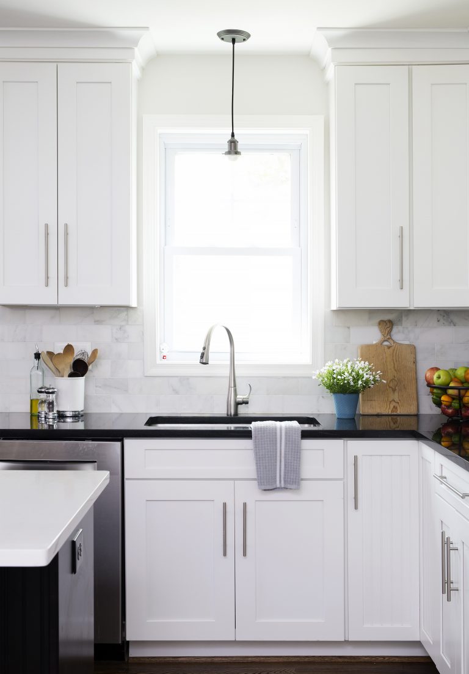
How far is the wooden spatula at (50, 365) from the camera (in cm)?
293.0
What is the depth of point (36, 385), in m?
2.973
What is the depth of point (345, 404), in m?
2.875
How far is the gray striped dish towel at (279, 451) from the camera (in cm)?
246.7
